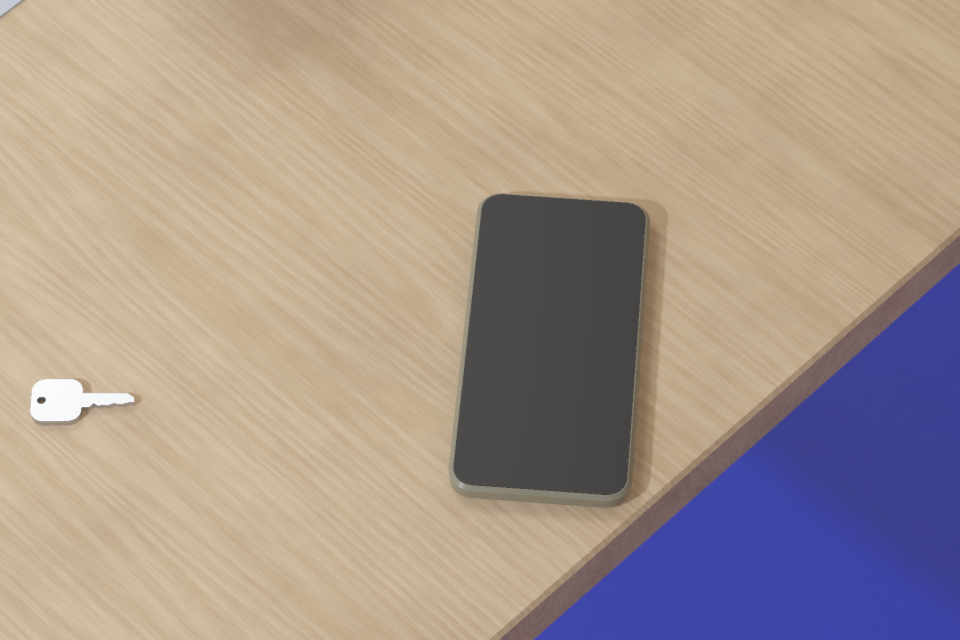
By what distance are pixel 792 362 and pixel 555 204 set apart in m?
0.13

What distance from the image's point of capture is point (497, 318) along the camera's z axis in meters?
1.36

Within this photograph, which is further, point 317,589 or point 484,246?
point 484,246

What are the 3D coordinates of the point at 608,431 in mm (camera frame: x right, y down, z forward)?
(53, 46, 1331)

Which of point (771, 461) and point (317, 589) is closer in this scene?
point (317, 589)

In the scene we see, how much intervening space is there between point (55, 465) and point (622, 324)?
24.4 centimetres

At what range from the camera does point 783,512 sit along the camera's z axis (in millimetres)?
2199

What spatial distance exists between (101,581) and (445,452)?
0.496 feet

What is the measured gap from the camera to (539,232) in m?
1.39

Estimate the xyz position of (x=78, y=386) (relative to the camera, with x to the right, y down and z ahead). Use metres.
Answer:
(-0.168, 0.028, 1.349)

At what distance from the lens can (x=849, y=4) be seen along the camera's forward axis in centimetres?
148.0

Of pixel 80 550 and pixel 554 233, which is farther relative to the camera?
pixel 554 233

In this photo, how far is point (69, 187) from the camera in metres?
1.42

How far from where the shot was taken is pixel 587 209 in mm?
1399

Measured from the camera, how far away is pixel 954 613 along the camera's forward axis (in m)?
2.15

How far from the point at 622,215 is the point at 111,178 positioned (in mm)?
225

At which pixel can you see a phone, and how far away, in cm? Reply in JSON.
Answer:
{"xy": [551, 351], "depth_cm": 135.4}

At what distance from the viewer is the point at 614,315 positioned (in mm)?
1366
